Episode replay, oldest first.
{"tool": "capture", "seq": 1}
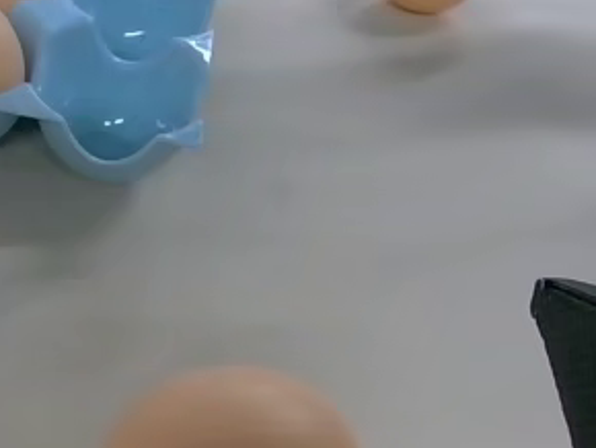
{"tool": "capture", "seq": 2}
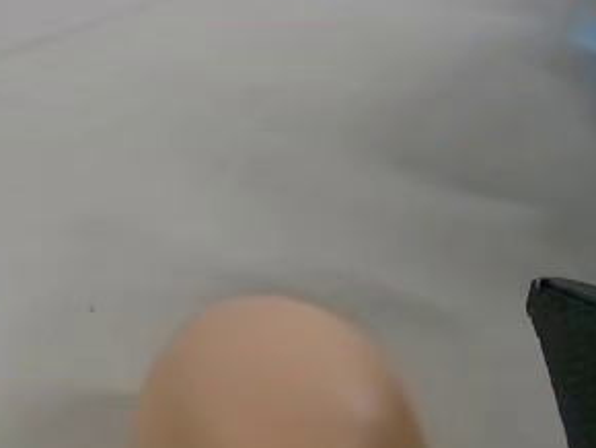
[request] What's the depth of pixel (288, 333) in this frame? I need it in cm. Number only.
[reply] 11
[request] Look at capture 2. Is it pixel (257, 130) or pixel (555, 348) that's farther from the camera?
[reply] pixel (257, 130)
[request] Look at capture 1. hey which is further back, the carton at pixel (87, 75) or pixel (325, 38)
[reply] pixel (325, 38)
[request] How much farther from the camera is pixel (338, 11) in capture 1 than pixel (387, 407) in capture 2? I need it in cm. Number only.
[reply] 25
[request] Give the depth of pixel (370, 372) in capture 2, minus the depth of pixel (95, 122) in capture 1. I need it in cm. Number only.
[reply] -12
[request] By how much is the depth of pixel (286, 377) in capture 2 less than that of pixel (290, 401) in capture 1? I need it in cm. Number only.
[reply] 4
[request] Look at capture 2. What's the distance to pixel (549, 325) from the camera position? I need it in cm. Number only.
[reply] 10
